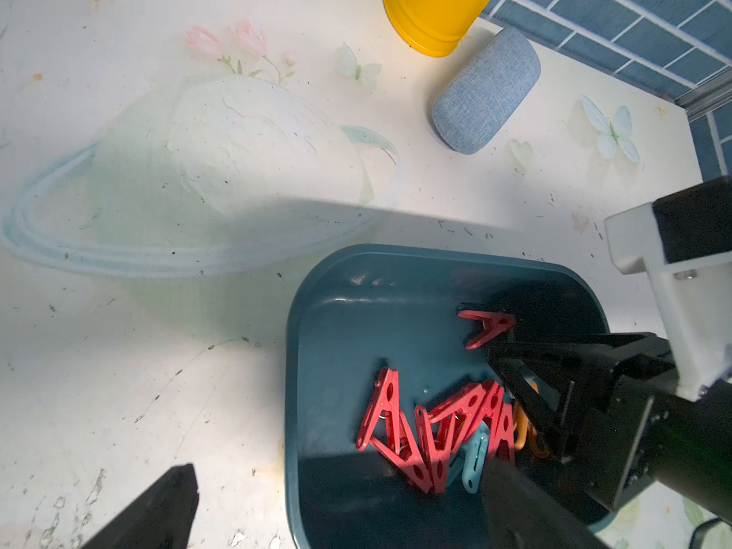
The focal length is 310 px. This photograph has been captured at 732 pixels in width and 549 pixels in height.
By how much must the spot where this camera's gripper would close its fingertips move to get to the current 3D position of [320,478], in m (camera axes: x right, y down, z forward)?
(-0.022, 0.070, 0.102)

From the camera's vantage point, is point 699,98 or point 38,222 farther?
point 699,98

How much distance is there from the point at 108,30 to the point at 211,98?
73 mm

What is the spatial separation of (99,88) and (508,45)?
349 millimetres

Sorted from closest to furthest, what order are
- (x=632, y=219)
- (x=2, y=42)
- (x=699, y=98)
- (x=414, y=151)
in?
(x=632, y=219)
(x=2, y=42)
(x=414, y=151)
(x=699, y=98)

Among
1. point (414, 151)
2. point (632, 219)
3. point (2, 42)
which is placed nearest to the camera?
point (632, 219)

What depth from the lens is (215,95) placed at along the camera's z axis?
8.85 inches

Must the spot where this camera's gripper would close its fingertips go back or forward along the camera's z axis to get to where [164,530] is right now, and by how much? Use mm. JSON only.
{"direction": "back", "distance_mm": 25}

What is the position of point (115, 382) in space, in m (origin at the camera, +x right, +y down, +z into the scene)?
(-0.144, 0.058, 0.162)

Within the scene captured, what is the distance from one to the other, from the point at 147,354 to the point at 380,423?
160 millimetres

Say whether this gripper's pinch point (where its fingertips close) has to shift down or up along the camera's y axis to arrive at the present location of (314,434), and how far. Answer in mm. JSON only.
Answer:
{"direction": "down", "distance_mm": 45}

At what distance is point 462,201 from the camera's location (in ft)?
1.004

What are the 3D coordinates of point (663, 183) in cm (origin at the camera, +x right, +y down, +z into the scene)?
(41.9, -12.0, 48.6)

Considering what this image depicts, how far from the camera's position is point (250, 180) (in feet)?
0.727

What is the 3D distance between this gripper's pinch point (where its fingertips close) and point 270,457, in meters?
0.122

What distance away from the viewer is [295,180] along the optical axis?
237mm

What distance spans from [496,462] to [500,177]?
11.89 inches

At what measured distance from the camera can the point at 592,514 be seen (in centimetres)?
21.0

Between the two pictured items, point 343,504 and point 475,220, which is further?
point 475,220

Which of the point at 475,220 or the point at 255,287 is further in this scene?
the point at 475,220

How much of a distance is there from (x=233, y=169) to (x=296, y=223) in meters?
0.057

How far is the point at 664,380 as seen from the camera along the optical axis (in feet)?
0.505

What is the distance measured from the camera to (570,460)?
16.1 cm

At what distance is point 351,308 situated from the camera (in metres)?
0.230

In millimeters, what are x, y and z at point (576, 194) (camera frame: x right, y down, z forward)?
(244, -86, 390)

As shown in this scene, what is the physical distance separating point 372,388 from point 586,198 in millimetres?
350

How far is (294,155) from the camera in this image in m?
0.241
